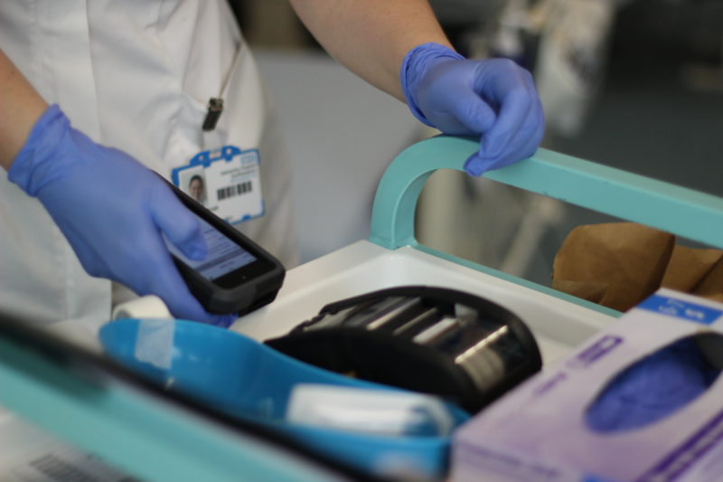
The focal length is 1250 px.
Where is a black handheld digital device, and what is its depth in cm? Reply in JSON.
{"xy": [227, 266], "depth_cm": 87.3}
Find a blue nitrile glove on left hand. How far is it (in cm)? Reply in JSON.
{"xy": [111, 212], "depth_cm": 91.3}
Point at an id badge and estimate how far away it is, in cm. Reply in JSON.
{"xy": [224, 182], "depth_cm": 124.0}
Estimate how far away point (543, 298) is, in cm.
91.6
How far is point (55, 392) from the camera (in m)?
0.676
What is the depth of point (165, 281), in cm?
87.1
